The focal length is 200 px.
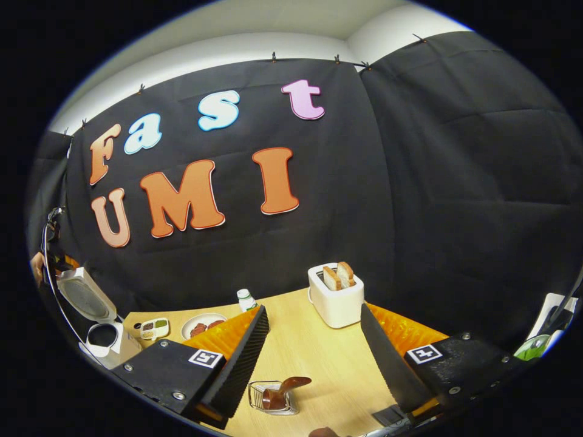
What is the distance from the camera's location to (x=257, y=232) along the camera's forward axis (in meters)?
0.810

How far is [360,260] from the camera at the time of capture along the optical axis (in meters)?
0.899

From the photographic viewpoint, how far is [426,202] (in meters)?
0.694

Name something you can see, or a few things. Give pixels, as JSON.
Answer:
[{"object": "wooden spoon", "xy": [283, 391]}]

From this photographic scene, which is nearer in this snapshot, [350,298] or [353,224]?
[350,298]

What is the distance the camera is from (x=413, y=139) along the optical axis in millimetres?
697

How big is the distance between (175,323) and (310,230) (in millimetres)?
772

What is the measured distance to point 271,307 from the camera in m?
0.700

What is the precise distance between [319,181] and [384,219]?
396 millimetres

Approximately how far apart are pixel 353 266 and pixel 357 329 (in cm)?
46.1

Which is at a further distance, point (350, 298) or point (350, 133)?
point (350, 133)

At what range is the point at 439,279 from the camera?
2.070ft

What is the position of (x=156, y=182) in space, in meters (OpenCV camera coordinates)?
(-0.591, -0.179, 0.689)

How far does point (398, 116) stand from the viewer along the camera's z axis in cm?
74.3

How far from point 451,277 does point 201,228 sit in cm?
108.6

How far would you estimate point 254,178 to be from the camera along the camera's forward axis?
0.775 m

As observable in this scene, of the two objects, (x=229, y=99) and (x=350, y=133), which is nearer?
(x=229, y=99)

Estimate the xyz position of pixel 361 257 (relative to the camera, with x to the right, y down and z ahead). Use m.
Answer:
(0.343, 0.219, 0.898)
